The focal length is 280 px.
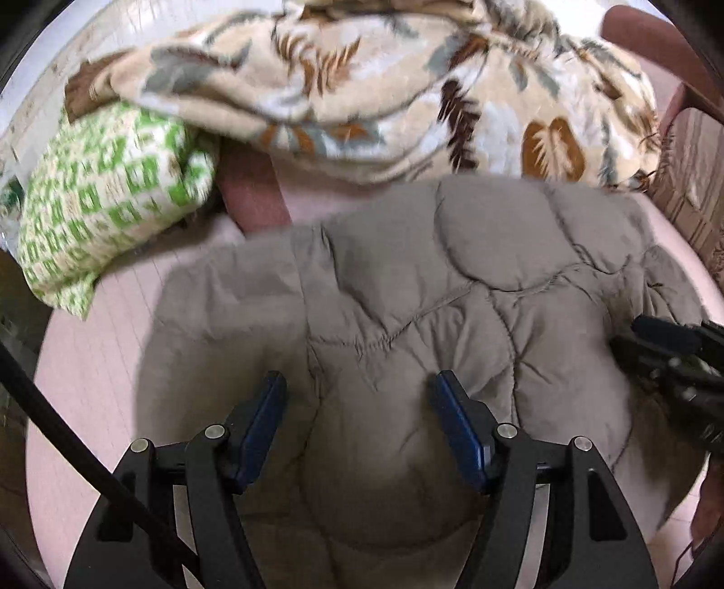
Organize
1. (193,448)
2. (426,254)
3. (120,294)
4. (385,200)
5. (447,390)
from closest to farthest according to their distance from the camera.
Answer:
(193,448) < (447,390) < (426,254) < (385,200) < (120,294)

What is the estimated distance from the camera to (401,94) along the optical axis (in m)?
0.246

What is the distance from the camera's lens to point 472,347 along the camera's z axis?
115mm

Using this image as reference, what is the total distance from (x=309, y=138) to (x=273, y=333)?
0.211 m

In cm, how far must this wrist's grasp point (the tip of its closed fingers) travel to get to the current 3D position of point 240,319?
7.3

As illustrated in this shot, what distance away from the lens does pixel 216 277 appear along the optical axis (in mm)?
160

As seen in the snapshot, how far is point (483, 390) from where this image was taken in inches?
4.19

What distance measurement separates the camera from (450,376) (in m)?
0.103

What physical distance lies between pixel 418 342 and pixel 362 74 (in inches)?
12.21

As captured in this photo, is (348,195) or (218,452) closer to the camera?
(218,452)

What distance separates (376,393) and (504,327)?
0.216 feet

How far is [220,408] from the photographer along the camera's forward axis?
120 mm

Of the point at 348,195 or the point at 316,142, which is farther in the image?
the point at 348,195

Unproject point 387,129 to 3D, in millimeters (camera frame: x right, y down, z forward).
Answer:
(29, -187, 260)

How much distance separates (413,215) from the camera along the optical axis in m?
0.151

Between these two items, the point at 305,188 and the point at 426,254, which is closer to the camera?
the point at 426,254

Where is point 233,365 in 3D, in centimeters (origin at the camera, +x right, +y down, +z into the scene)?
(-6.6, 3.3, 13.1)

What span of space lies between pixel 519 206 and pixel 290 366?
161 millimetres

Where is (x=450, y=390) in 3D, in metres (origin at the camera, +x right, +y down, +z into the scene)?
(0.032, 0.032, 0.095)

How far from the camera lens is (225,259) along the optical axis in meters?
0.165

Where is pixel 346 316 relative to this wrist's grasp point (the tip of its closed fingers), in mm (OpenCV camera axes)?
(-7, -28, 7)

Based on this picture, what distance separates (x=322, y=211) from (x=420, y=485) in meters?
0.330

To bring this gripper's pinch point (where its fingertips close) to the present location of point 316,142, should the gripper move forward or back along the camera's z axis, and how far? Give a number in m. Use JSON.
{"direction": "forward", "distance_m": 0.118}

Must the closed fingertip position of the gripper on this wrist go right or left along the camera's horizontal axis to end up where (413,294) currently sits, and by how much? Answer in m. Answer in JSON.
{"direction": "right", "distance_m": 0.026}

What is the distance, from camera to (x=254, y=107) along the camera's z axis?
0.211 meters

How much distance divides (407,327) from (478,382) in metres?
0.042

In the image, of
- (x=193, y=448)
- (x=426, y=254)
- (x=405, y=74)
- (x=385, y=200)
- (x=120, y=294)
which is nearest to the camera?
(x=193, y=448)
